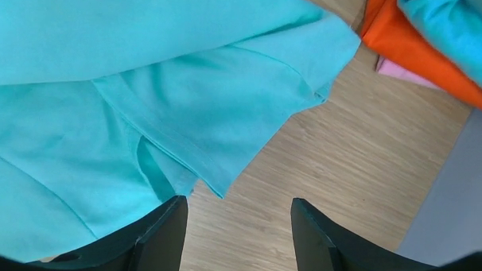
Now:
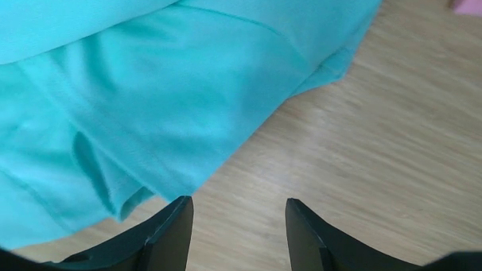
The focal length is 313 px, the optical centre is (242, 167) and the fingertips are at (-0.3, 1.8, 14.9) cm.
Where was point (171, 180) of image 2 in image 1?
[219, 174]
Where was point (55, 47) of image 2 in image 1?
[132, 68]
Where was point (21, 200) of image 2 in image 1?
[47, 208]
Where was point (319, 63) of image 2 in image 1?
[315, 91]
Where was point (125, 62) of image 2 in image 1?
[181, 85]
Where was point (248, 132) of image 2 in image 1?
[266, 139]
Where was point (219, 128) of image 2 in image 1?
[249, 136]
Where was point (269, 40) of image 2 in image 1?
[287, 74]
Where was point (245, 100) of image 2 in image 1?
[266, 116]
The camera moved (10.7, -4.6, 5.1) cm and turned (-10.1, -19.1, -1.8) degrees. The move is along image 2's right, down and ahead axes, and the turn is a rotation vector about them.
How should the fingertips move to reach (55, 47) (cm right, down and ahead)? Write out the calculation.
Same point in image 1: (132, 68)
Lens distortion: small
Without the rotation = (132, 68) rotated by (10.1, 19.1, 1.8) degrees = (241, 9)
Shift in x = 241 - 55 = 186 px
Pixels from centre = 241 - 242 = -1 px
Depth = (focal length * move right - pixels from centre * move ahead) / shift = (313 * 10.7 - (-1) * 5.1) / 186 = (3349.1 - (-5.1)) / 186 = 3354.2 / 186 = 18.0 cm
Right of the camera ~ -10.9 cm
Down from the camera ~ -7.1 cm
Offset = (right, down, depth) - fingertips = (-10.9, -7.1, 18.0) - (-0.3, 1.8, 14.9) = (-10.6, -8.9, 3.1) cm
Between the fingers? no
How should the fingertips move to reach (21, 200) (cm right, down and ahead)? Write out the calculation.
Same point in image 1: (47, 208)
Lens distortion: small
Without the rotation = (47, 208) rotated by (10.1, 19.1, 1.8) degrees = (171, 147)
Shift in x = 171 - 21 = 150 px
Pixels from centre = 171 - 242 = -71 px
Depth = (focal length * move right - pixels from centre * move ahead) / shift = (313 * 10.7 - (-71) * 5.1) / 150 = (3349.1 - (-362.1)) / 150 = 3711.2 / 150 = 24.7 cm
Right of the camera ~ -17.8 cm
Down from the camera ~ 2.7 cm
Offset = (right, down, depth) - fingertips = (-17.8, 2.7, 24.7) - (-0.3, 1.8, 14.9) = (-17.5, 0.9, 9.8) cm
Between the fingers? no
